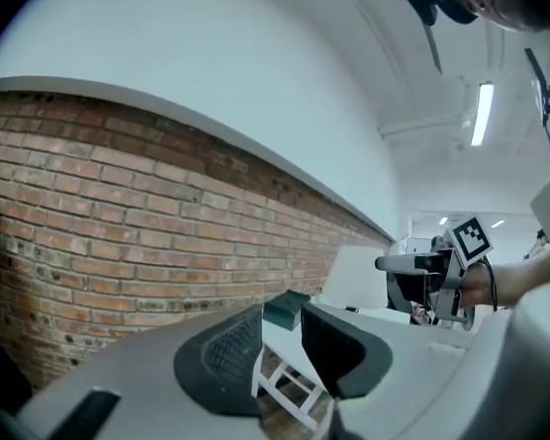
Of the lamp seen at column 358, row 276 and the box seen at column 286, row 309, the one in front from the camera's view is the lamp.
Looking through the camera, the surface at column 396, row 112 is about 1640 millimeters away.
In camera coordinates, the surface at column 255, row 301 has a depth of 687 millimeters.
